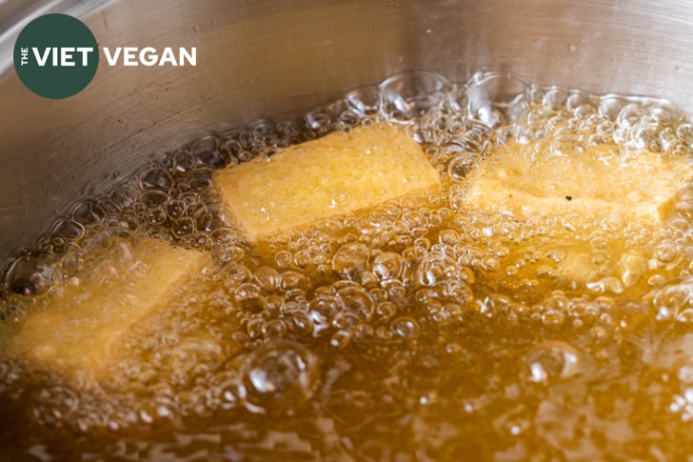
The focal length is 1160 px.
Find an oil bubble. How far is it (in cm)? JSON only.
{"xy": [281, 376], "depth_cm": 28.0}
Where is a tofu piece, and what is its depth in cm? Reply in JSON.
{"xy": [326, 180], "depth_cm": 31.5}
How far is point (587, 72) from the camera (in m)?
0.339
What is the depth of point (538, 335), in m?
0.289
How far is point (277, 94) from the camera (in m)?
0.340
